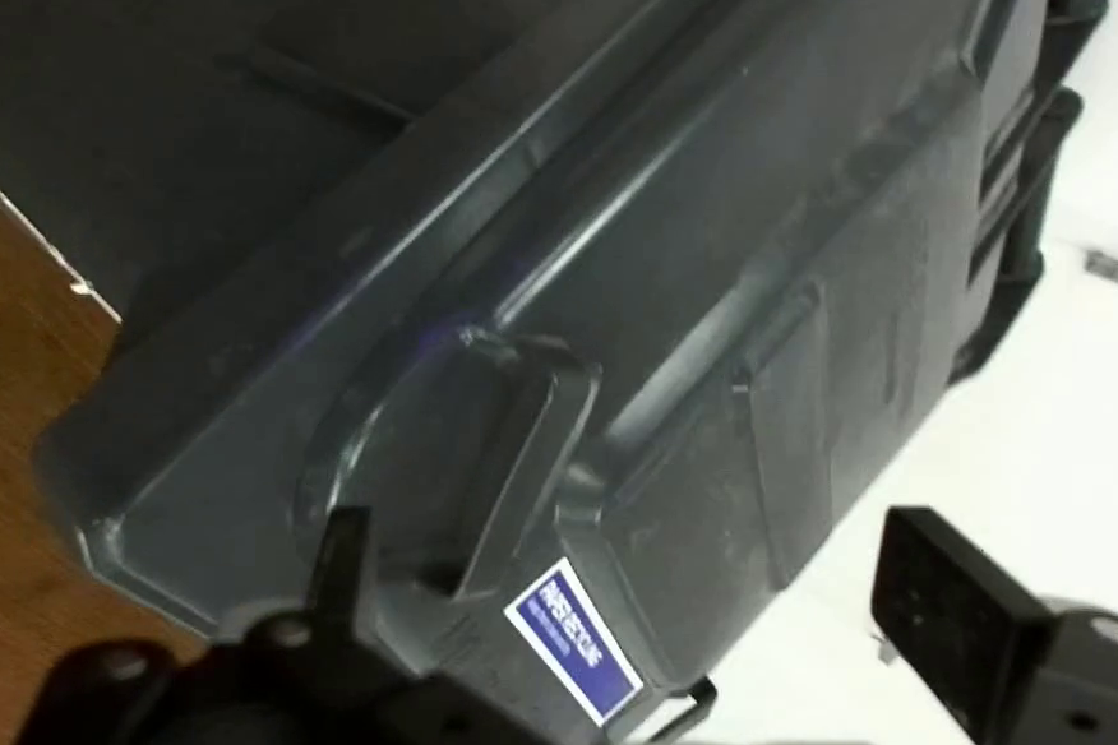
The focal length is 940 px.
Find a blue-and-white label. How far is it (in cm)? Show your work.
Position in the image: (573, 642)
Edges: (550, 668), (604, 624)
Span in pixels = √((604 − 550)² + (668 − 624)²) = 70 px
Actual span ≈ 3.4 cm
Depth = focal length × actual span / span in pixels = 940 × 3.4 / 70 = 45.7 cm
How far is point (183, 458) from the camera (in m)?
0.287
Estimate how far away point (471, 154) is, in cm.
31.4
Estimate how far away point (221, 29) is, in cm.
44.8
